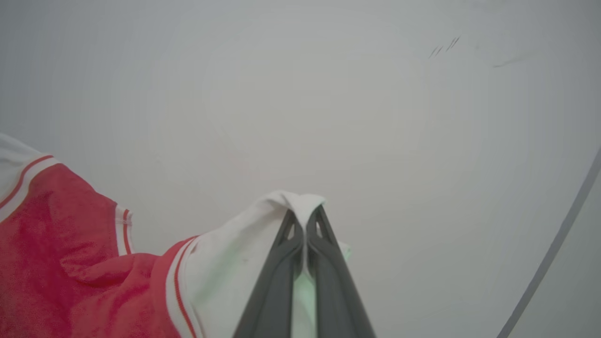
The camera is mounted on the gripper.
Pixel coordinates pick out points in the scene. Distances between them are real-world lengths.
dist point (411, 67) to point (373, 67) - 6.1 cm
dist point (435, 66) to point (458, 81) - 4.7 cm
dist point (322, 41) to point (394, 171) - 26.5 cm
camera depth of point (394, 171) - 43.1 cm
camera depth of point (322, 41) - 40.1 cm
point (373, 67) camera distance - 39.0 cm
